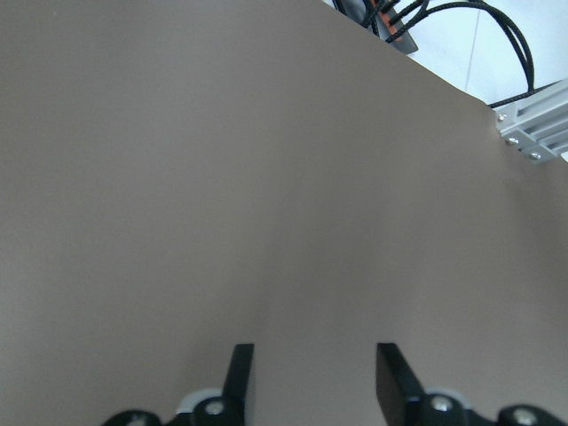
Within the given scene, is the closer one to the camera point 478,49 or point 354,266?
point 354,266

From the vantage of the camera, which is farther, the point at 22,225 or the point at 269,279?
the point at 269,279

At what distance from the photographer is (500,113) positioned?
36.7 cm

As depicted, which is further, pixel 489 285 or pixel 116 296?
pixel 489 285

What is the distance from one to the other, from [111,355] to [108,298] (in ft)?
0.095

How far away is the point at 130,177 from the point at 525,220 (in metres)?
0.314

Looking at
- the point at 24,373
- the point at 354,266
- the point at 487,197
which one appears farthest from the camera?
the point at 487,197

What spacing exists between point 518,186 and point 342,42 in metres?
0.194

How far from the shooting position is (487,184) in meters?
0.340

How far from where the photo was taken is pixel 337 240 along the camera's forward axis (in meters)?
0.279

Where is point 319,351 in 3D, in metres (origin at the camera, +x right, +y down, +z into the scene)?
(0.021, 0.083, 0.253)

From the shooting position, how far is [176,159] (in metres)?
0.252

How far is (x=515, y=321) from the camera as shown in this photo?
0.318 m

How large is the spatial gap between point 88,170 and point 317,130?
151 millimetres

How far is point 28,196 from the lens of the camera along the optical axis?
218 mm

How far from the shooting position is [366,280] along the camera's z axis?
279mm

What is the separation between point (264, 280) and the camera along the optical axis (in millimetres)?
253

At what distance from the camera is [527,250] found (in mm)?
341

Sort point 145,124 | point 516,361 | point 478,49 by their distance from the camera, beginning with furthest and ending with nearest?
point 478,49 > point 516,361 > point 145,124

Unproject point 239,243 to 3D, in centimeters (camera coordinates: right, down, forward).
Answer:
(-2.8, 1.7, 25.3)

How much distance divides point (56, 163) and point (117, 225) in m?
0.048

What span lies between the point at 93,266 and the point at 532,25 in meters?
0.603

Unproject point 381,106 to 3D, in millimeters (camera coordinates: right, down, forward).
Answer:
(74, -83, 318)
